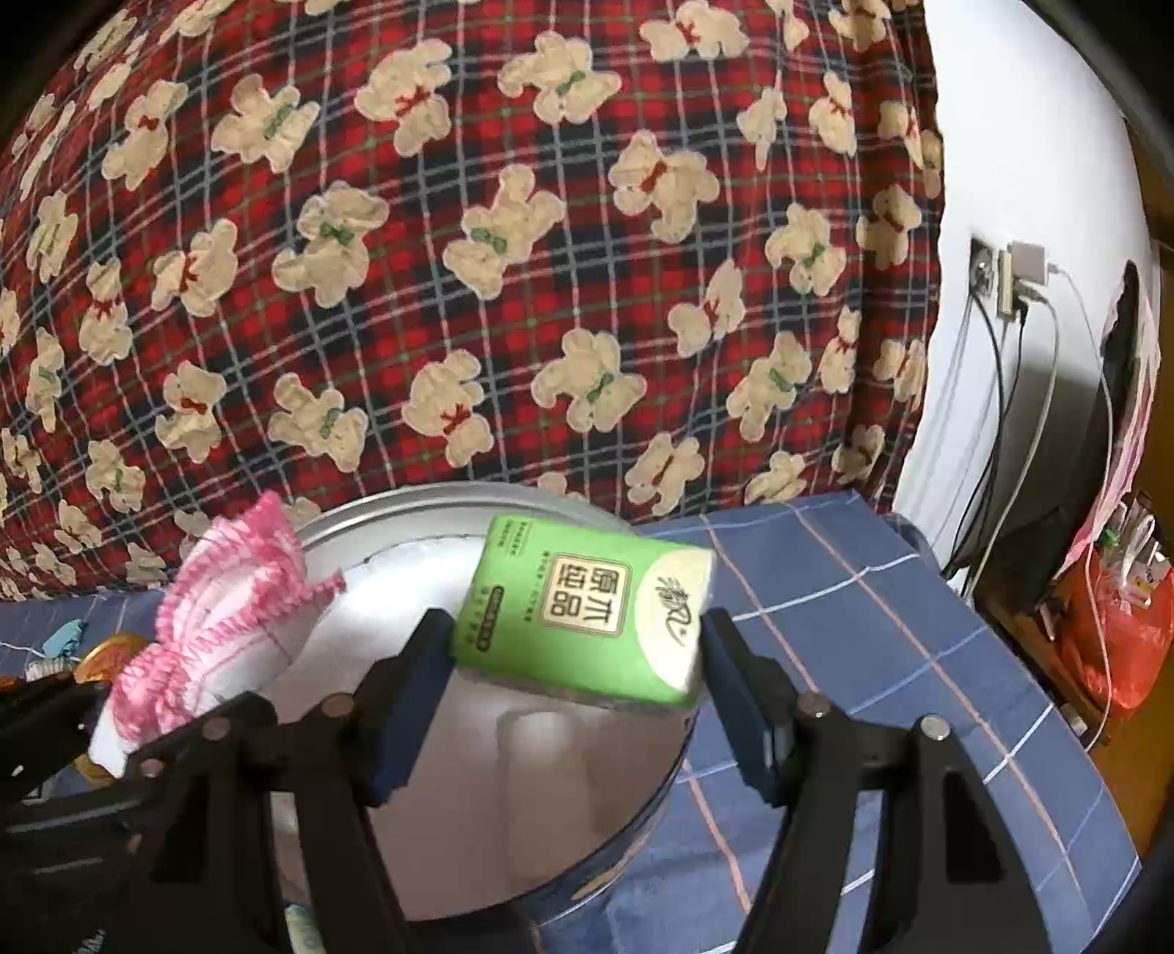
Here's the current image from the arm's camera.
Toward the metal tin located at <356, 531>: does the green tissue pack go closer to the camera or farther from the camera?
farther

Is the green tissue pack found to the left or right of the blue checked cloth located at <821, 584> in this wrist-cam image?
left

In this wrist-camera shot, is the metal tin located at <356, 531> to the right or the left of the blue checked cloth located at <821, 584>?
left

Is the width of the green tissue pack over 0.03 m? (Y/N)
Y

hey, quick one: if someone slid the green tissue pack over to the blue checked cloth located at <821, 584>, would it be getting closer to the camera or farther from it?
farther

